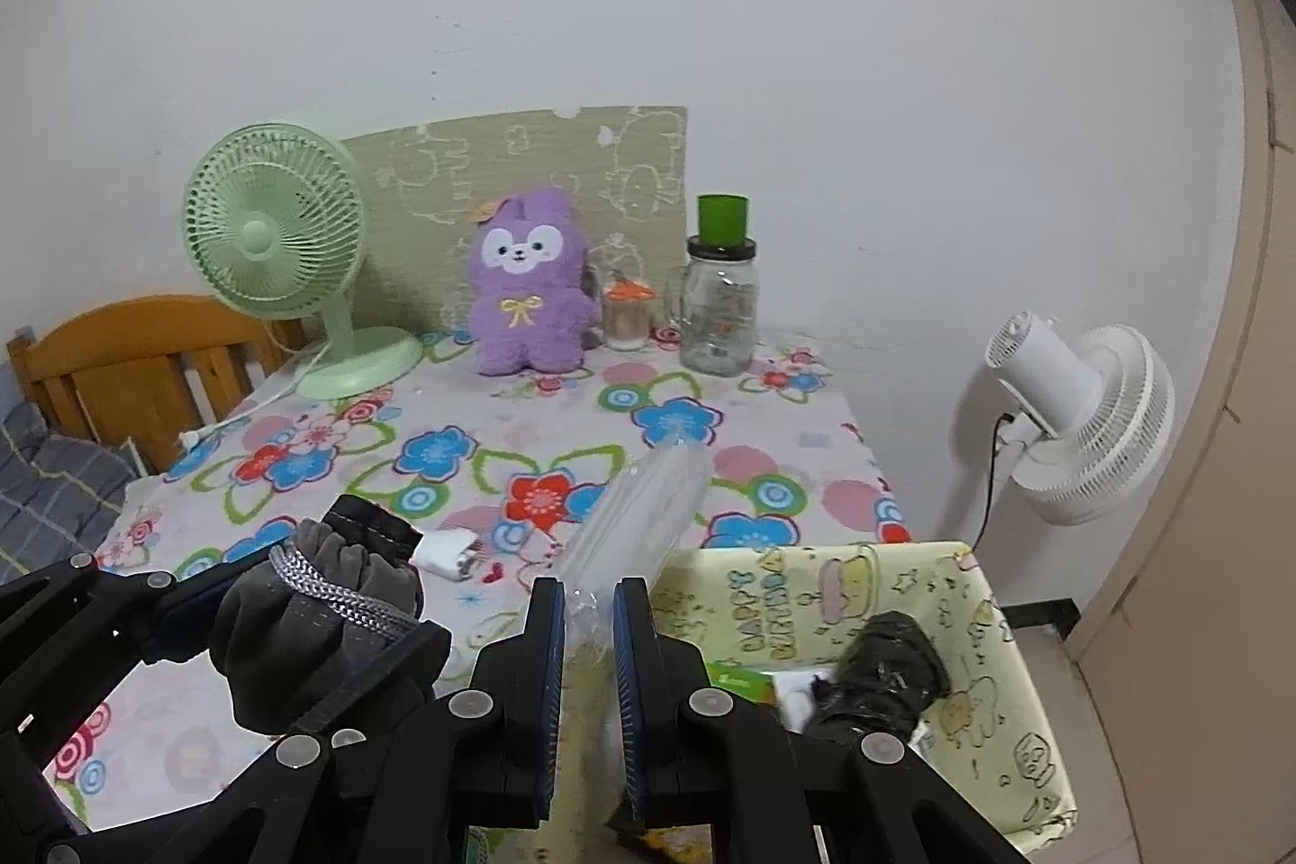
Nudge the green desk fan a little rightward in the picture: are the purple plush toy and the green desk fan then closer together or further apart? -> closer together
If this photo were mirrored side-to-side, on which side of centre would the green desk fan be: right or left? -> right
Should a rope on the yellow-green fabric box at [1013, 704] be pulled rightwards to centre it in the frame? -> no
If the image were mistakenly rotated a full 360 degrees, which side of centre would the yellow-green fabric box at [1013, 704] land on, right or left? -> right
